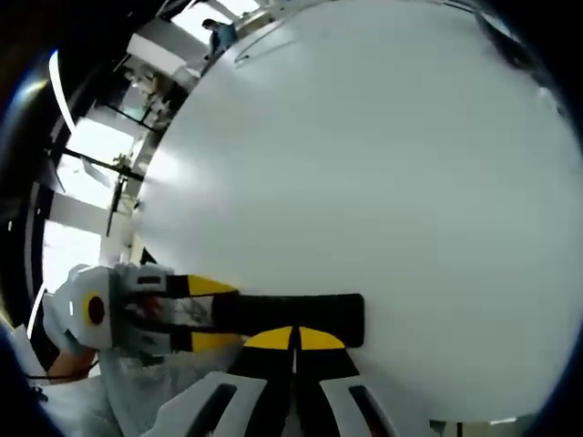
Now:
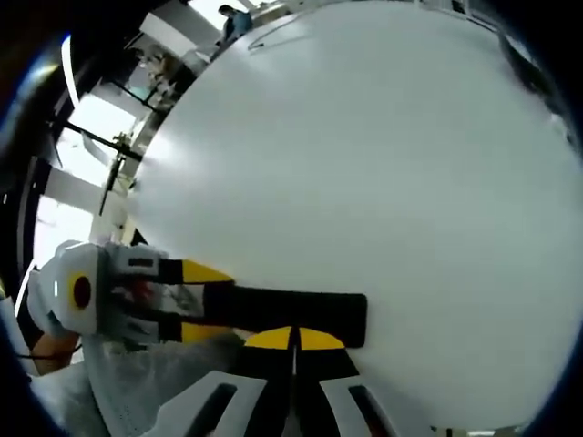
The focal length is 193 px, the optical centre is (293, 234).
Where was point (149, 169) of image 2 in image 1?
[151, 188]
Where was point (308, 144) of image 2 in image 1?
[298, 151]
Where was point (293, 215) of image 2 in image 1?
[289, 222]
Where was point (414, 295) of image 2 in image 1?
[413, 292]
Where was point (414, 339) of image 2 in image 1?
[416, 336]
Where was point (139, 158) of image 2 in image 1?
[141, 179]
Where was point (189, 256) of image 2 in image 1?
[194, 271]
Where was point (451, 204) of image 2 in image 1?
[444, 196]
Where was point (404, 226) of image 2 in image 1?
[397, 223]
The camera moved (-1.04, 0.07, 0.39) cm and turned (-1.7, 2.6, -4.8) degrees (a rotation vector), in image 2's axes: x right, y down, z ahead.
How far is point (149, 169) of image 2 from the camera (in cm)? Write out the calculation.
Same point in image 1: (151, 188)
Lens distortion: too large to triangulate
Depth by eye ≈ 45.6 cm
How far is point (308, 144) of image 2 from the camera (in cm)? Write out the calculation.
Same point in image 1: (298, 151)
Lens distortion: too large to triangulate
Depth by eye ≈ 18.0 cm
